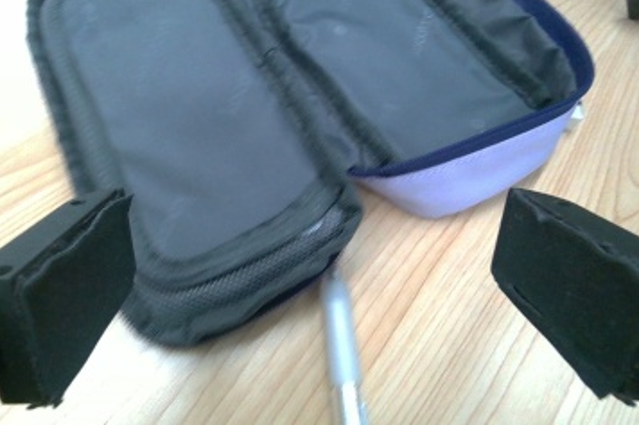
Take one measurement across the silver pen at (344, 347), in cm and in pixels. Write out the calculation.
Physical span ~ 1.1 cm
Endpoints: (328, 349), (356, 346)
Span in the image = sqrt((356 - 328)**2 + (349 - 346)**2) = 28 px
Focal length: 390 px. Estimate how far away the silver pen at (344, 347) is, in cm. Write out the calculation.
Distance = focal length * physical span / span in the image = 390 * 1.1 / 28 = 15.3 cm
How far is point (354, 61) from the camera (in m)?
0.219
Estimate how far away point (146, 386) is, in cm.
14.4
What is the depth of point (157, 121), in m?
0.173
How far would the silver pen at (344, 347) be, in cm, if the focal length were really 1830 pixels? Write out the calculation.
Distance = focal length * physical span / span in the image = 1830 * 1.1 / 28 = 71.9 cm
